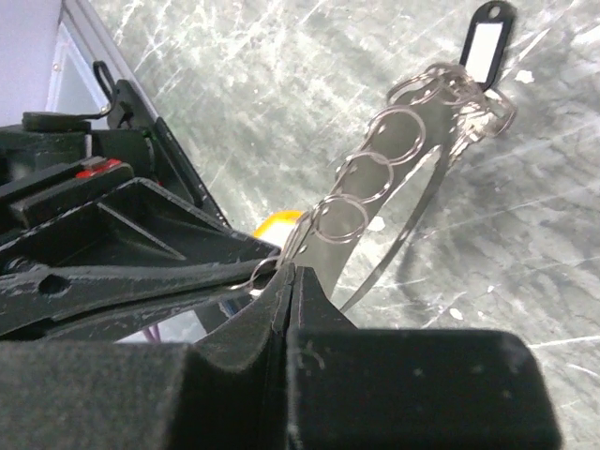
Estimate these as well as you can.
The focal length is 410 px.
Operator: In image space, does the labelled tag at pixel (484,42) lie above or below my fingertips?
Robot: Above.
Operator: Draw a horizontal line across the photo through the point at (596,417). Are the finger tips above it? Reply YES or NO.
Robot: YES.
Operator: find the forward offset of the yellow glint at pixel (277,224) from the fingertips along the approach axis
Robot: 42 mm.
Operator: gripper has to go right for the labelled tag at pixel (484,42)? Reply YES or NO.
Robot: YES.
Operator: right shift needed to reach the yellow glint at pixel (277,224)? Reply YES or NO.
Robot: NO.
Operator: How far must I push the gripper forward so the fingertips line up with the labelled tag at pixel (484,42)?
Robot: 133 mm.
